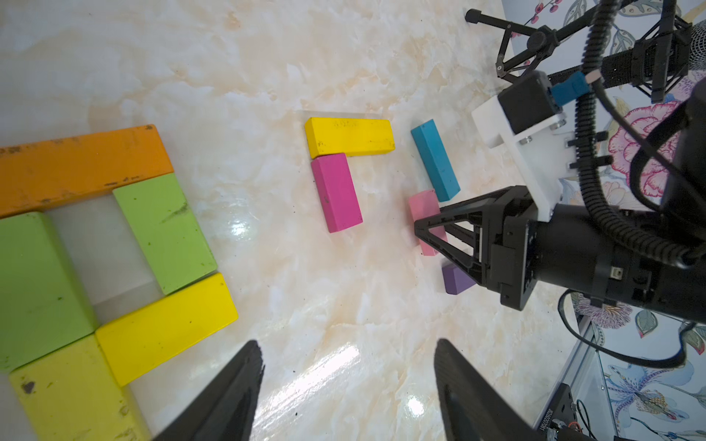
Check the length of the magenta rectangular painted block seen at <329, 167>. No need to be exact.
6 centimeters
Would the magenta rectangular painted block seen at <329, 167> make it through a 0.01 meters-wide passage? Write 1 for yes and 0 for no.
0
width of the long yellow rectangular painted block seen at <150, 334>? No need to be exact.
3 centimeters
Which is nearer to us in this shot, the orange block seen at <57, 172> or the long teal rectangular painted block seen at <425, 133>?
the orange block
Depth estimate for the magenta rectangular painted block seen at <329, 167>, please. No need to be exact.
21 centimeters
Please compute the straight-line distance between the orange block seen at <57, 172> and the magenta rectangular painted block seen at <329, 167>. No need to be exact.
15 centimeters
